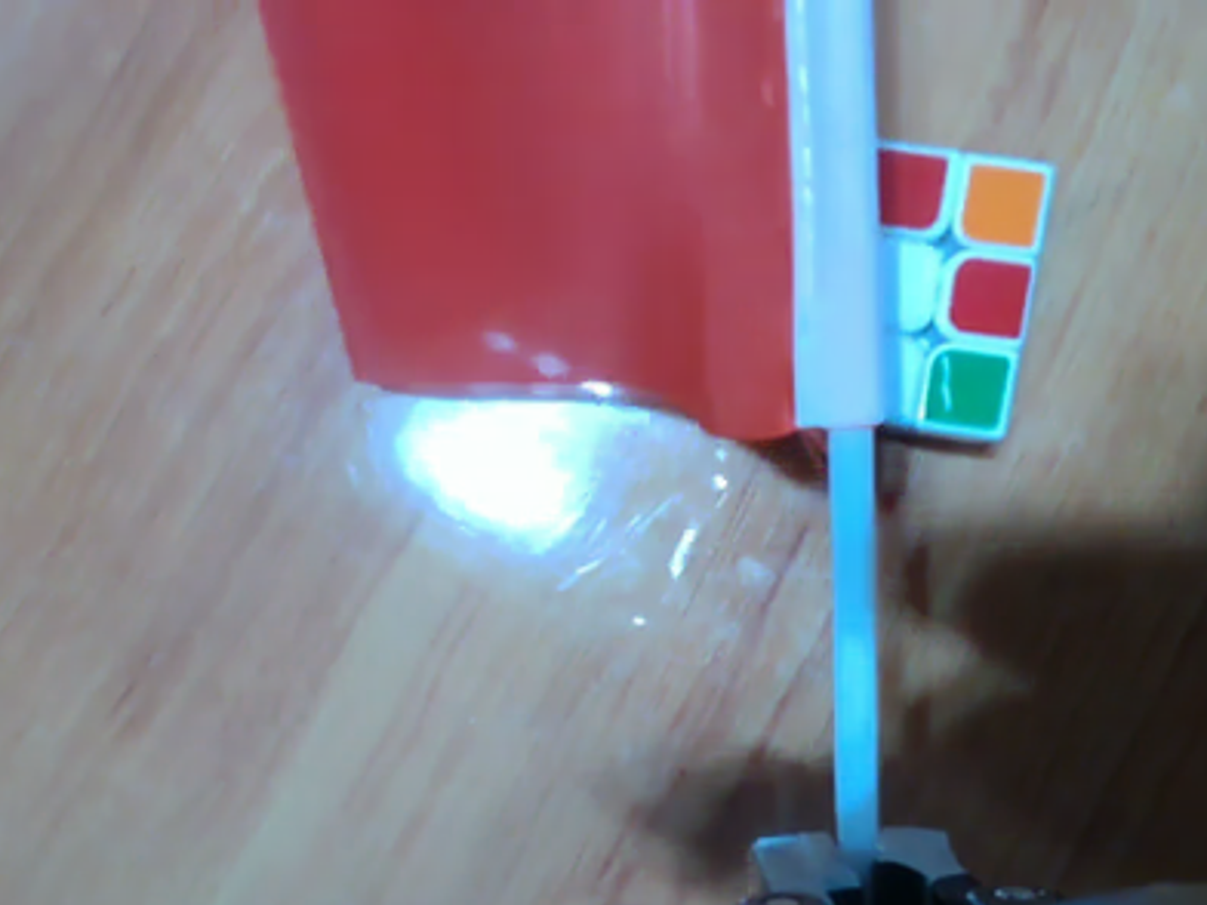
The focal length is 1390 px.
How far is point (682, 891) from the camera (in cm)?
34.7
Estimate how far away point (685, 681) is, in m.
0.343
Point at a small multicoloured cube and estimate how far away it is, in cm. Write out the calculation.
Pixel: (968, 201)
Opposite edges: (927, 432), (969, 155)
Apparent span = sqrt((969 - 927)^2 + (432 - 155)^2) = 280 px
True span: about 5.5 cm
Distance = focal length * true span / apparent span = 1390 * 5.5 / 280 = 27.3 cm
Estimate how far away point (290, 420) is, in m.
0.345
